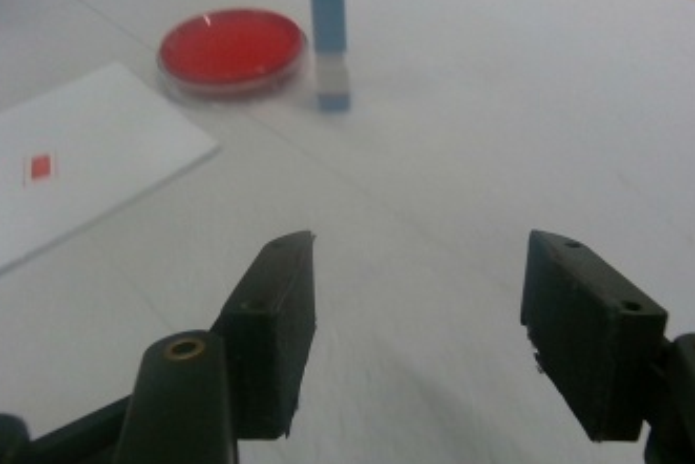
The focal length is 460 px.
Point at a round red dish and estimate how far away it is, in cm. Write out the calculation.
Position in the image: (234, 47)
Opposite edges: (160, 49), (301, 49)
Size in the image = 301 - 160 = 141 px
Real size ≈ 7.5 cm
Distance from the camera = focal length × real size / size in the image = 460 × 7.5 / 141 = 24.5 cm
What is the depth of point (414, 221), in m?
0.186
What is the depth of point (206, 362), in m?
0.064
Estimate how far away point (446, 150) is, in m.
0.213
